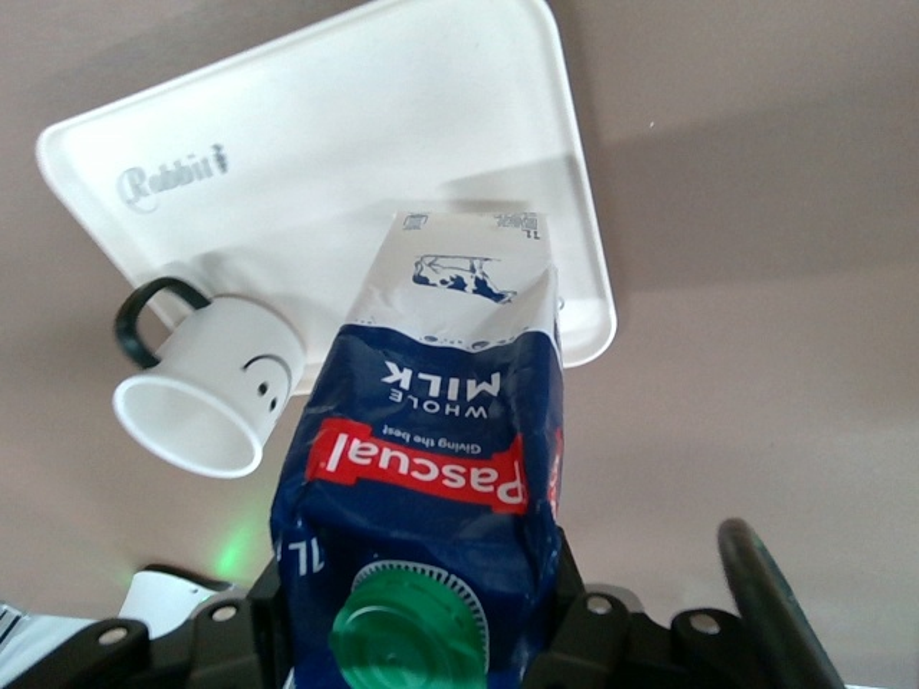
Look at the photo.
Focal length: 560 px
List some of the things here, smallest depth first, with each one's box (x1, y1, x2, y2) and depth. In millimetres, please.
1. white plastic tray: [37, 0, 616, 393], 308 mm
2. white mug: [113, 277, 306, 478], 379 mm

